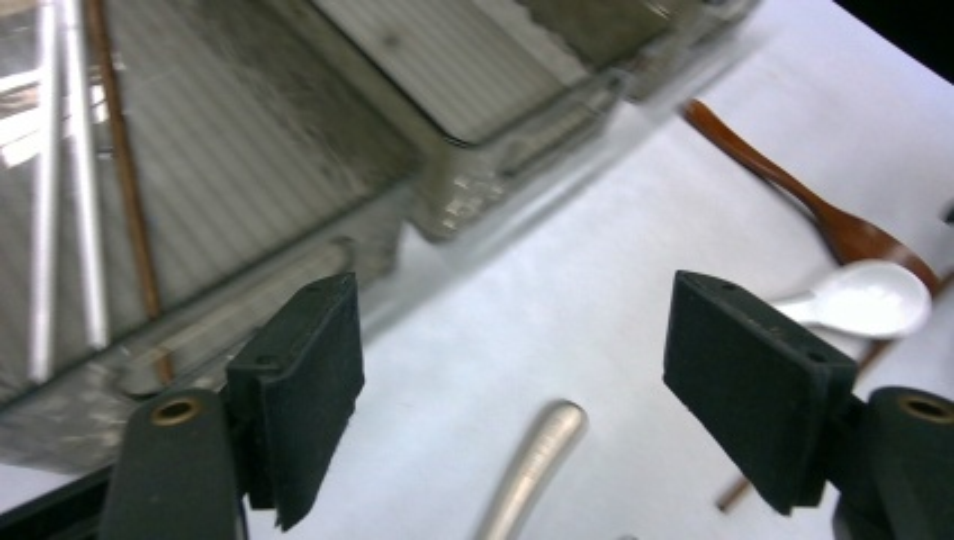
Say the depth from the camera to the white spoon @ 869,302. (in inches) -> 10.8 inches
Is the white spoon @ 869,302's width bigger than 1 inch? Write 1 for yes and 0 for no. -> 1
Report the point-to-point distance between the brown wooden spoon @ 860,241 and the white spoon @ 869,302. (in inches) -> 1.6 inches
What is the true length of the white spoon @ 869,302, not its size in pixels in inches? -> 3.3 inches
